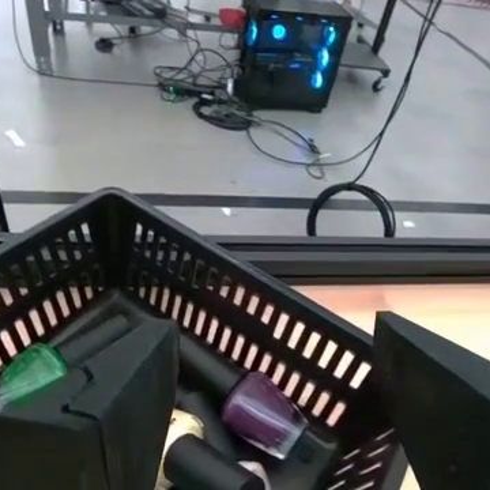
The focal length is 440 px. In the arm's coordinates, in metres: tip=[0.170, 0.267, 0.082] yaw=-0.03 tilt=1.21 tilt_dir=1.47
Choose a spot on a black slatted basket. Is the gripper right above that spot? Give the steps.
Black slatted basket: at (135, 294)
Where the gripper would land: (228, 451)
Offset right in the picture ≈ -0.045 m
Offset up in the picture ≈ 0.075 m
Picture right, in the arm's axes = (cos(yaw), sin(yaw)) = (cos(-0.03), sin(-0.03)) = (1.000, -0.030)
Picture up, in the arm's axes = (-sin(yaw), cos(yaw)) = (0.030, 1.000)
Move = offset right · picture right + offset up · picture up = -0.045 · (1.000, -0.030) + 0.075 · (0.030, 1.000) = (-0.043, 0.076) m
Goal = tip + move = (0.170, 0.267) + (-0.043, 0.076) = (0.127, 0.343) m
Distance to move = √((-0.043)² + 0.076²) = 0.087 m
Lined up (within 0.02 m)? 0.087 ≥ 0.02, so no
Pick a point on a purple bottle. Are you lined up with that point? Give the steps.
Purple bottle: at (263, 411)
Where the gripper would land: (228, 451)
Offset right in the picture ≈ 0.013 m
Offset up in the picture ≈ 0.015 m
Picture right, in the arm's axes = (cos(yaw), sin(yaw)) = (cos(-0.03), sin(-0.03)) = (1.000, -0.030)
Picture up, in the arm's axes = (-sin(yaw), cos(yaw)) = (0.030, 1.000)
Move = offset right · picture right + offset up · picture up = 0.013 · (1.000, -0.030) + 0.015 · (0.030, 1.000) = (0.013, 0.015) m
Goal = tip + move = (0.170, 0.267) + (0.013, 0.015) = (0.183, 0.282) m
Distance to move = √(0.013² + 0.015²) = 0.01985 m
Lined up (within 0.02 m)? 0.01985 < 0.02, so yes
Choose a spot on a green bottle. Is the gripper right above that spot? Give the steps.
Green bottle: at (34, 374)
Where the gripper would land: (228, 451)
Offset right in the picture ≈ -0.075 m
Offset up in the picture ≈ 0.024 m
Picture right, in the arm's axes = (cos(yaw), sin(yaw)) = (cos(-0.03), sin(-0.03)) = (1.000, -0.030)
Picture up, in the arm's axes = (-sin(yaw), cos(yaw)) = (0.030, 1.000)
Move = offset right · picture right + offset up · picture up = -0.075 · (1.000, -0.030) + 0.024 · (0.030, 1.000) = (-0.074, 0.026) m
Goal = tip + move = (0.170, 0.267) + (-0.074, 0.026) = (0.096, 0.293) m
Distance to move = √((-0.074)² + 0.026²) = 0.078 m
Lined up (within 0.02 m)? 0.078 ≥ 0.02, so no
